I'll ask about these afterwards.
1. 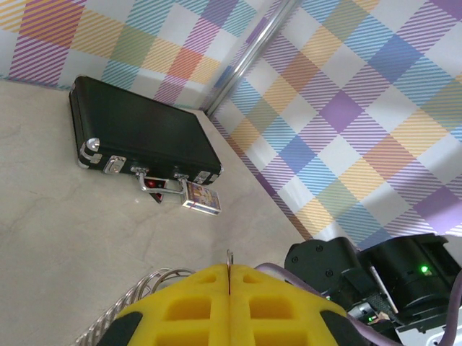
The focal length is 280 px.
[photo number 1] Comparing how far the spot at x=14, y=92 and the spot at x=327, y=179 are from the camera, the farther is the spot at x=327, y=179.
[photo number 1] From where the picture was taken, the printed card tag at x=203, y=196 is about 60.5 centimetres away.
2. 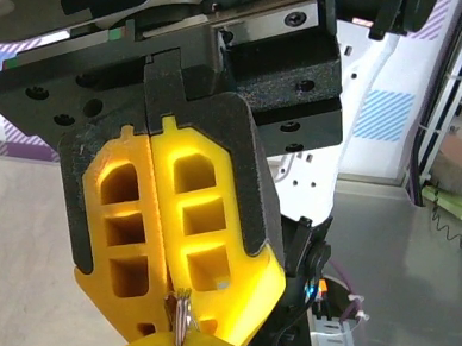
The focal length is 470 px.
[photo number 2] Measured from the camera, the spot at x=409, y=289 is 64.4 centimetres away.
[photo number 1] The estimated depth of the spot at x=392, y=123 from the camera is 72.2 centimetres.
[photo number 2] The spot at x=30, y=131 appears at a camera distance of 14.3 centimetres.
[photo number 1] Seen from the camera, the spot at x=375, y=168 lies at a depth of 75.3 centimetres.
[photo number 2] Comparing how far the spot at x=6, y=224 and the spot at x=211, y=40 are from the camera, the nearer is the spot at x=211, y=40.
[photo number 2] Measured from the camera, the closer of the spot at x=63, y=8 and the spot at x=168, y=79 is the spot at x=63, y=8.
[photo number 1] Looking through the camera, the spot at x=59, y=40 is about 54.3 centimetres away.
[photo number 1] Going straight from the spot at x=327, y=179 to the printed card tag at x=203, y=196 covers 41.2 centimetres.
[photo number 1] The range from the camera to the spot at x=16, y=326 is 28.9 centimetres.
